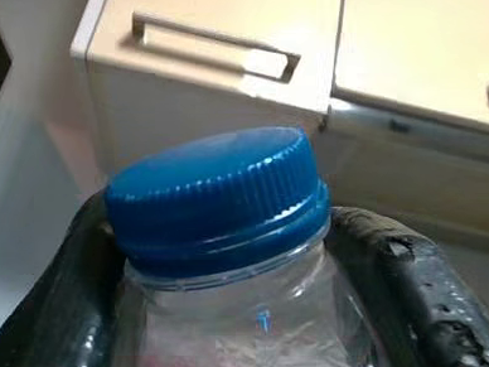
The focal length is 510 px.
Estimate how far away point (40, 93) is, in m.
0.85
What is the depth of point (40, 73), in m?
0.86
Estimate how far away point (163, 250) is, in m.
0.07
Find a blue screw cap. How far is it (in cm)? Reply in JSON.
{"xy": [214, 199], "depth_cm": 6.3}
